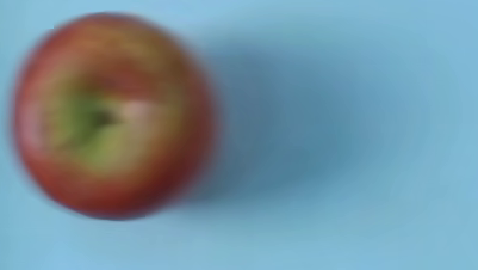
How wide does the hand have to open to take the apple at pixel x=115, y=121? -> 7.8 cm.
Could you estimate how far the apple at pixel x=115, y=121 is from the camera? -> 27.1 cm.
